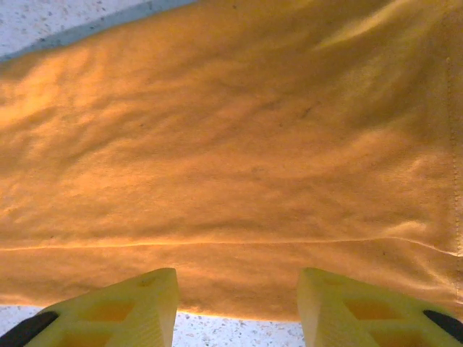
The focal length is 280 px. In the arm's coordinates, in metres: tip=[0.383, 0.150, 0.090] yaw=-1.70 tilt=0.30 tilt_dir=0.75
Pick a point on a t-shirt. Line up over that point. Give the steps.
T-shirt: at (231, 145)
Going straight down, the gripper lands at: (266, 201)
Gap right in the picture: about -0.019 m
Gap up in the picture: about 0.033 m
Picture right, in the arm's axes = (cos(yaw), sin(yaw)) = (cos(-1.70), sin(-1.70)) = (-0.129, -0.992)
Picture up, in the arm's axes = (-sin(yaw), cos(yaw)) = (0.992, -0.129)
Move = gap right * picture right + gap up * picture up = -0.019 * (-0.129, -0.992) + 0.033 * (0.992, -0.129) = (0.035, 0.015) m
Target = tip + move = (0.383, 0.150) + (0.035, 0.015) = (0.418, 0.165) m
Length of the move = sqrt(0.035^2 + 0.015^2) = 0.038 m
Lined up before moving (within 0.02 m)? 0.038 >= 0.02, so no
